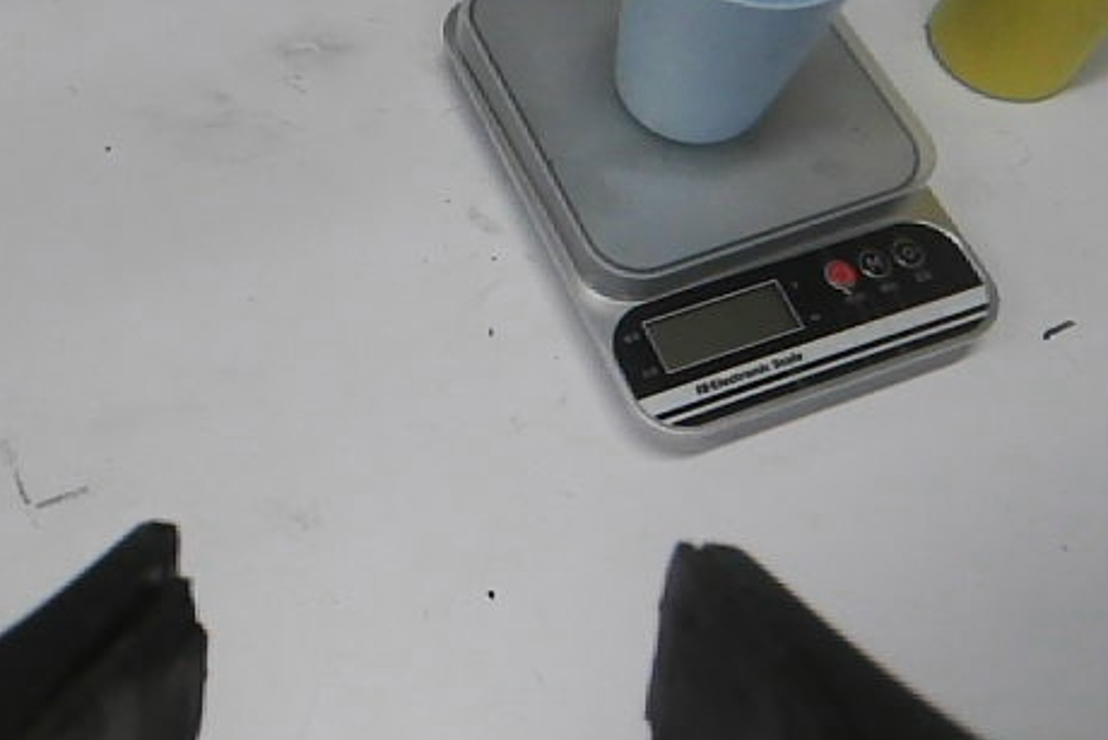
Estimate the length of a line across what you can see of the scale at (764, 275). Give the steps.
Physical span ≈ 14.7 cm
Edges: (549, 252), (887, 83)
Apparent span = √((887 − 549)² + (252 − 83)²) = 378 px
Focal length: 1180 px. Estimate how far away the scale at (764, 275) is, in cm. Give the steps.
Depth = focal length × physical span ÷ apparent span = 1180 × 14.7 ÷ 378 = 45.9 cm
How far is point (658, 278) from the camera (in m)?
0.40
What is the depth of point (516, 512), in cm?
39.5
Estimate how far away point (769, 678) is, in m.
0.09
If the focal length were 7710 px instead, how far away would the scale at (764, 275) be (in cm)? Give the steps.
Depth = focal length × physical span ÷ apparent span = 7710 × 14.7 ÷ 378 = 299.8 cm
